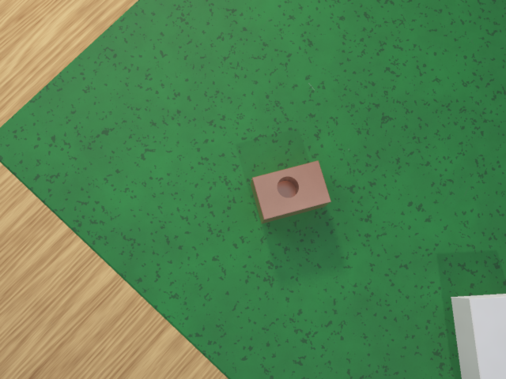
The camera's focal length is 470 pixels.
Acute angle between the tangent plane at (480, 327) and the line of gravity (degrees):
90
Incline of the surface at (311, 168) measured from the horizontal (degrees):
0
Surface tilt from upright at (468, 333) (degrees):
0
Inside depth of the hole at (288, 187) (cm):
1.9
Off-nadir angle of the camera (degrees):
11
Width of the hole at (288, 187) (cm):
2.0
